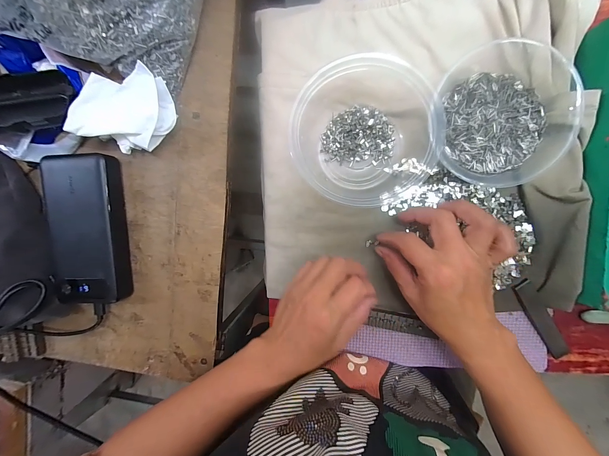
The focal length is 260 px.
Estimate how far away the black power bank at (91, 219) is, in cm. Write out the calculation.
Endpoints: (79, 153), (94, 303)
Real size ≈ 15.9 cm
Size in pixels = sqrt((94 - 79)^2 + (303 - 153)^2) = 151 px
Distance = focal length * real size / size in pixels = 260 * 15.9 / 151 = 27.4 cm
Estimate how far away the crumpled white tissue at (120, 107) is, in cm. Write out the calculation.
Endpoints: (82, 88), (175, 123)
Real size ≈ 9.7 cm
Size in pixels = sqrt((175 - 82)^2 + (123 - 88)^2) = 99 px
Distance = focal length * real size / size in pixels = 260 * 9.7 / 99 = 25.5 cm
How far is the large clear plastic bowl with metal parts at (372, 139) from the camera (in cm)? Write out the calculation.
Endpoints: (362, 53), (362, 207)
Real size ≈ 15.6 cm
Size in pixels = 207 - 53 = 154 px
Distance = focal length * real size / size in pixels = 260 * 15.6 / 154 = 26.3 cm
